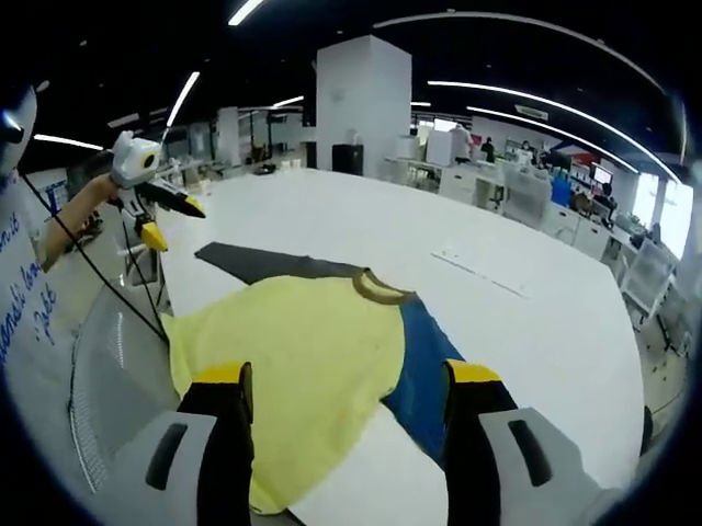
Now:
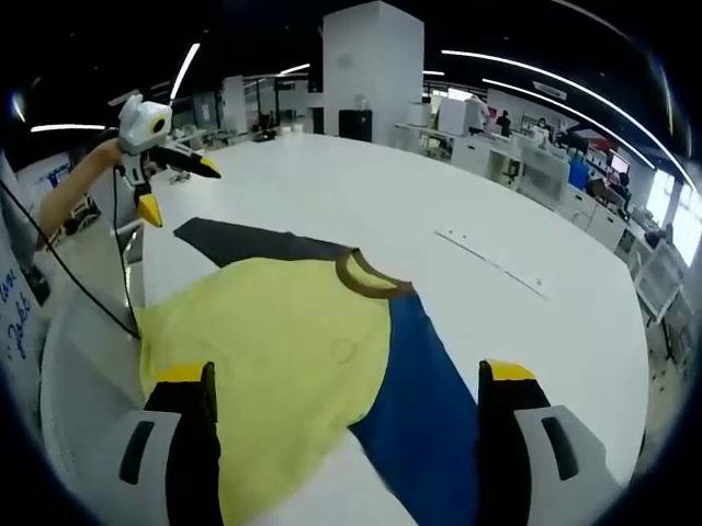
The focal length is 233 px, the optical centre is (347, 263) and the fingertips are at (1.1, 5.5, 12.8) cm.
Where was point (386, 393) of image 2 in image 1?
[406, 375]
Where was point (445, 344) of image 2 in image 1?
[448, 336]
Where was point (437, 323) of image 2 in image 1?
[439, 321]
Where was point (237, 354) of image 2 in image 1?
[274, 353]
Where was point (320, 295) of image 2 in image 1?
[341, 304]
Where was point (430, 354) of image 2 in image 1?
[437, 344]
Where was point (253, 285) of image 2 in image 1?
[281, 298]
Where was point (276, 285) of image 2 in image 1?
[302, 297]
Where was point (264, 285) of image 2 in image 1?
[291, 297]
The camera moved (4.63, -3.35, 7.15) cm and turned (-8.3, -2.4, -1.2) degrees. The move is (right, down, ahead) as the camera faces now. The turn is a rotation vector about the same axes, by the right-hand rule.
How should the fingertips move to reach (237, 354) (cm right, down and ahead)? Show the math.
Match in image 1: (274, 353)
Lens distortion: too large to triangulate
Depth ~ 25.7 cm
Right of the camera ~ -14.1 cm
Down from the camera ~ 11.7 cm
Offset = (right, down, depth) - fingertips = (-14.1, 11.7, 25.7) - (1.1, 5.5, 12.8) = (-15.2, 6.2, 12.9) cm
Would closing now pinch that exact spot? no
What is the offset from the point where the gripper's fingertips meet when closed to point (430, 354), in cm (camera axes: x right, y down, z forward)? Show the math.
Match in image 1: (437, 344)
Lens distortion: small
Without the rotation = (437, 344) rotated by (8.3, 2.4, 1.2) degrees = (443, 311)
Disparity in y = 311 - 354 = -43 px
Pixels from centre = 311 - 263 = 48 px
Depth = (focal length * move down - pixels from centre * move ahead) / disparity = (233 * (-3.35) - 48 * 7.15) / (-43) = (-780.55 - 343.2) / (-43) = -1123.75 / (-43) = 26.1 cm
Right of the camera ~ 10.3 cm
Down from the camera ~ 11.3 cm
Offset = (right, down, depth) - fingertips = (10.3, 11.3, 26.1) - (1.1, 5.5, 12.8) = (9.2, 5.8, 13.3) cm
Would closing now pinch that exact spot? no
